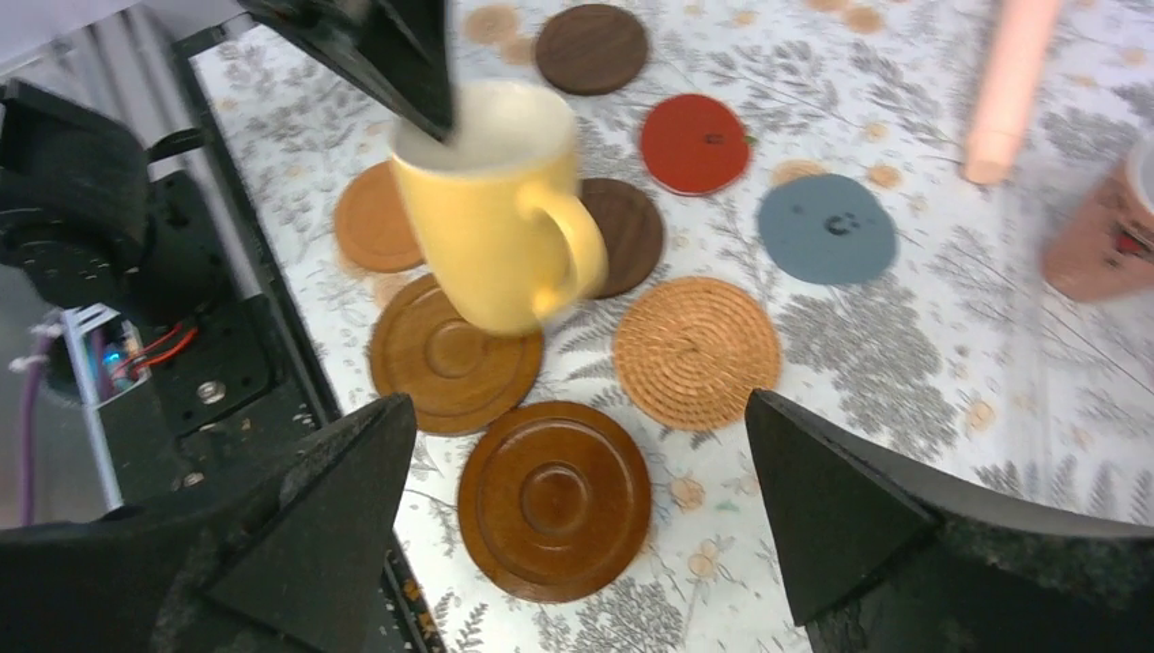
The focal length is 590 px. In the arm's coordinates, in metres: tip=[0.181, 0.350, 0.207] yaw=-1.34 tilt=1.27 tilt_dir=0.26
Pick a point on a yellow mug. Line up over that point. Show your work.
Yellow mug: at (506, 231)
Going straight down, the gripper lands at: (616, 498)
Gap right in the image ~ -0.035 m
Gap up in the image ~ 0.086 m
Image right, in the arm's axes = (cos(yaw), sin(yaw)) = (cos(-1.34), sin(-1.34)) = (0.229, -0.973)
Image up, in the arm's axes = (-sin(yaw), cos(yaw)) = (0.973, 0.229)
Move = gap right * image right + gap up * image up = -0.035 * (0.229, -0.973) + 0.086 * (0.973, 0.229) = (0.076, 0.054) m
New position = tip + move = (0.181, 0.350) + (0.076, 0.054) = (0.257, 0.404) m
Length of the move = sqrt(0.076**2 + 0.054**2) = 0.093 m
Lined up to begin with (within 0.02 m)? 0.093 >= 0.02, so no
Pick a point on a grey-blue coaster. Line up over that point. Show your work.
Grey-blue coaster: at (828, 227)
Going straight down, the gripper lands at: (616, 498)
Gap right in the image ~ 0.142 m
Gap up in the image ~ 0.170 m
Image right, in the arm's axes = (cos(yaw), sin(yaw)) = (cos(-1.34), sin(-1.34)) = (0.229, -0.973)
Image up, in the arm's axes = (-sin(yaw), cos(yaw)) = (0.973, 0.229)
Move = gap right * image right + gap up * image up = 0.142 * (0.229, -0.973) + 0.170 * (0.973, 0.229) = (0.198, -0.099) m
New position = tip + move = (0.181, 0.350) + (0.198, -0.099) = (0.379, 0.251) m
Length of the move = sqrt(0.198**2 + (-0.099)**2) = 0.221 m
Lined up to begin with (within 0.02 m)? 0.221 >= 0.02, so no
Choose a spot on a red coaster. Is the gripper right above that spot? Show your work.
Red coaster: at (694, 148)
Going straight down, the gripper lands at: (616, 498)
Gap right in the image ~ 0.060 m
Gap up in the image ~ 0.237 m
Image right, in the arm's axes = (cos(yaw), sin(yaw)) = (cos(-1.34), sin(-1.34)) = (0.229, -0.973)
Image up, in the arm's axes = (-sin(yaw), cos(yaw)) = (0.973, 0.229)
Move = gap right * image right + gap up * image up = 0.060 * (0.229, -0.973) + 0.237 * (0.973, 0.229) = (0.244, -0.004) m
New position = tip + move = (0.181, 0.350) + (0.244, -0.004) = (0.425, 0.346) m
Length of the move = sqrt(0.244**2 + (-0.004)**2) = 0.244 m
Lined up (within 0.02 m)? 0.244 >= 0.02, so no
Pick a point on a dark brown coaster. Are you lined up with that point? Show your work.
Dark brown coaster: at (591, 51)
Going straight down, the gripper lands at: (616, 498)
Gap right in the image ~ -0.011 m
Gap up in the image ~ 0.331 m
Image right, in the arm's axes = (cos(yaw), sin(yaw)) = (cos(-1.34), sin(-1.34)) = (0.229, -0.973)
Image up, in the arm's axes = (-sin(yaw), cos(yaw)) = (0.973, 0.229)
Move = gap right * image right + gap up * image up = -0.011 * (0.229, -0.973) + 0.331 * (0.973, 0.229) = (0.320, 0.087) m
New position = tip + move = (0.181, 0.350) + (0.320, 0.087) = (0.501, 0.437) m
Length of the move = sqrt(0.320**2 + 0.087**2) = 0.332 m
Lined up (within 0.02 m)? 0.332 >= 0.02, so no
